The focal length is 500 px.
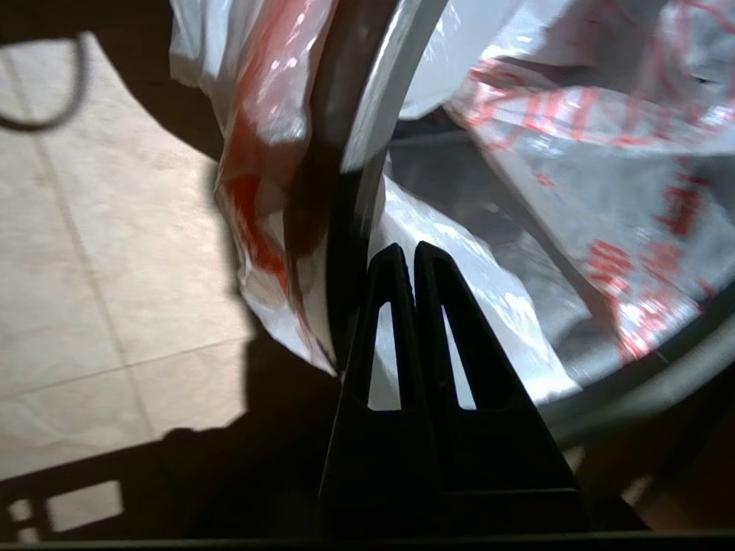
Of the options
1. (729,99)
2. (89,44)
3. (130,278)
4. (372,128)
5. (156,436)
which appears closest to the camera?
(372,128)

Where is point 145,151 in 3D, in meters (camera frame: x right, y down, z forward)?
(-0.157, -0.088, 0.349)

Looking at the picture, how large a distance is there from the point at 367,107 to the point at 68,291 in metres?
0.373

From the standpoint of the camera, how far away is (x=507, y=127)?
239mm

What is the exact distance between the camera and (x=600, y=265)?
22.5cm

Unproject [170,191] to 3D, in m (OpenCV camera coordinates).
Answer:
(-0.150, -0.063, 0.373)

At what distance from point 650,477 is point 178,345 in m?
1.410

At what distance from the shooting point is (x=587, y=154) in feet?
0.745

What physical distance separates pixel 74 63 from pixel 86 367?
25.9 centimetres

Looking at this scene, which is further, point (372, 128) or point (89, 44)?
point (89, 44)

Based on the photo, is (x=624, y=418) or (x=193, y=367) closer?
(x=624, y=418)

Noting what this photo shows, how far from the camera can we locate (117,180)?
0.353 metres

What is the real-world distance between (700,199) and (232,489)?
571 mm

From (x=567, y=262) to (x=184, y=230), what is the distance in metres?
0.293

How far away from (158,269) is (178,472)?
0.936 ft

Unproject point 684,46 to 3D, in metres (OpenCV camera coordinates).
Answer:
(0.128, -0.093, 0.201)

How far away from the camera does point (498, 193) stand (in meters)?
0.251

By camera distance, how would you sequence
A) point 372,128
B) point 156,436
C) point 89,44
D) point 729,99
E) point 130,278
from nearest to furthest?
point 372,128
point 729,99
point 89,44
point 130,278
point 156,436

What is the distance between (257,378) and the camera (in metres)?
0.531

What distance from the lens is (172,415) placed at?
1.679 feet

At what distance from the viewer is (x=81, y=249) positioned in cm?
37.1

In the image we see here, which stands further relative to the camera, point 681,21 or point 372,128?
point 681,21

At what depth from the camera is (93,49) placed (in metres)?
0.302
